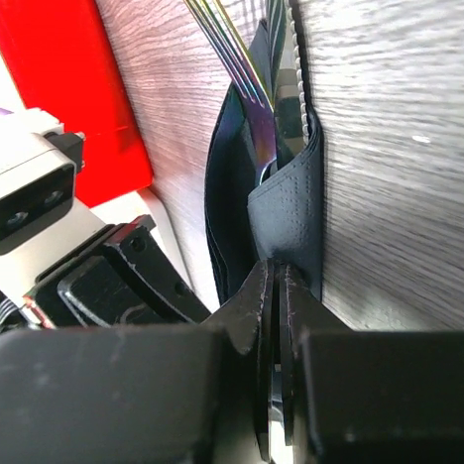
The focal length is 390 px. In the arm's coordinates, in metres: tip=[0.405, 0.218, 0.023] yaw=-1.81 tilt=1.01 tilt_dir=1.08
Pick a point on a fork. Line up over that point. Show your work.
Fork: pixel (223, 37)
Where the gripper would land: (305, 260)
Error right in the image ≈ -0.047 m
Error up in the image ≈ 0.075 m
Image right, in the arm's axes = (cos(yaw), sin(yaw)) = (cos(-1.81), sin(-1.81)) = (-0.237, -0.972)
Image up, in the arm's axes = (-sin(yaw), cos(yaw)) = (0.972, -0.237)
Move = error right × image right + error up × image up = -0.047 × (-0.237, -0.972) + 0.075 × (0.972, -0.237) = (0.084, 0.028) m
New position = tip + move = (0.405, 0.218) + (0.084, 0.028) = (0.489, 0.246) m
Distance to move = √(0.084² + 0.028²) = 0.089 m
Already lined up (within 0.02 m)? 0.089 ≥ 0.02, so no
